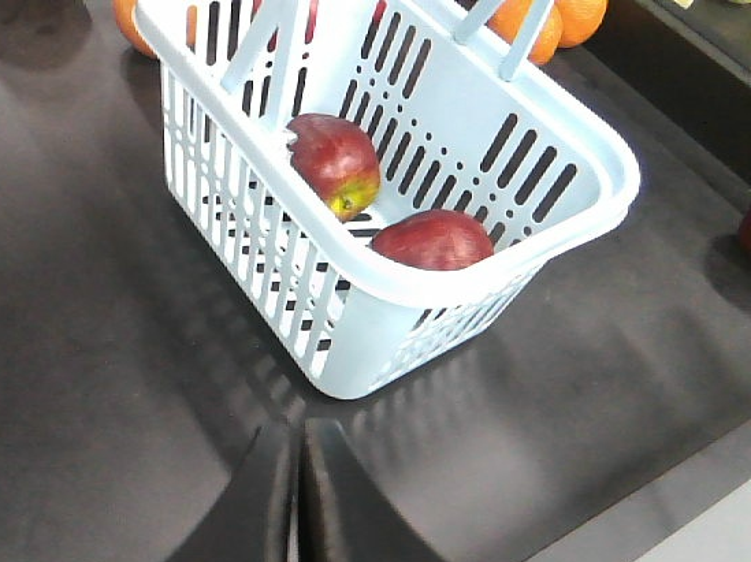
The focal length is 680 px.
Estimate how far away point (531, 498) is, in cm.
40.4
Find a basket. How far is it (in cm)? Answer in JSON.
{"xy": [475, 133], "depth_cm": 44.5}
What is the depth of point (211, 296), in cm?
46.5
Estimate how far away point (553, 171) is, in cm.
39.8
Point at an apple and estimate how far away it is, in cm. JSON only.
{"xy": [333, 151], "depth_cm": 46.1}
